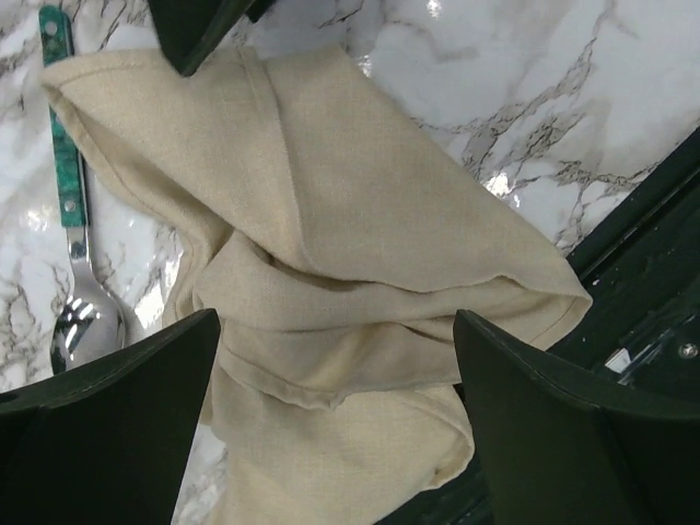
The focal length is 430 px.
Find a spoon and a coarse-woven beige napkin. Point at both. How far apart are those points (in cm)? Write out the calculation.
Spoon: at (89, 333), depth ≈ 23.2 cm
Coarse-woven beige napkin: at (339, 237), depth ≈ 22.1 cm
Gap across the image ≈ 14.7 cm
Depth gap = 23.2 − 22.1 = 1.1 cm
Straight-line distance = √(gap across the image² + depth gap²) = √(14.7² + 1.1²) = 14.7 cm
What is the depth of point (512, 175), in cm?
25.2
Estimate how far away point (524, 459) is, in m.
0.090
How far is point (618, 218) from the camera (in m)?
0.260
